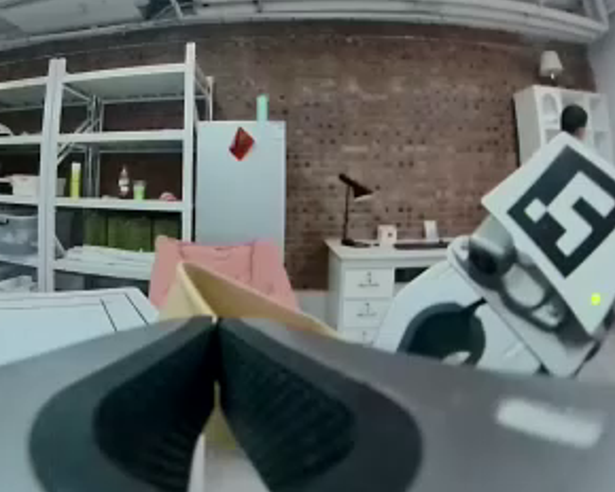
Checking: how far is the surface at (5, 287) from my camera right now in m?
Roughly 1.68 metres.

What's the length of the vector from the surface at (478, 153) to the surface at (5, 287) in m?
Roughly 3.98 metres.

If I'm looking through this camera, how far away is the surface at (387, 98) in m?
Roughly 2.59 metres.

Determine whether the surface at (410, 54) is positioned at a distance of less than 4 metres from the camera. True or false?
True.

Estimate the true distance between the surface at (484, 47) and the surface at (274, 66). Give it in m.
Roughly 2.05 metres.

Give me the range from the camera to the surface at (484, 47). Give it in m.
Roughly 2.67 metres.

